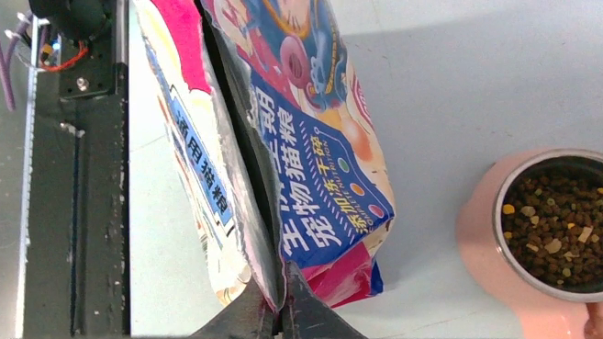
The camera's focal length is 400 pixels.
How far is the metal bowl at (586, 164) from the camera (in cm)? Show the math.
True size ≈ 13.2 cm
Opposite edges: (579, 150), (579, 301)
Size in pixels = 301 - 150 = 151 px
Distance from the camera = focal length × true size / size in pixels = 400 × 13.2 / 151 = 35.0 cm
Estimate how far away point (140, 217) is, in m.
0.446
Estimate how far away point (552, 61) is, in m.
0.417
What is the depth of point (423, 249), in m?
0.398
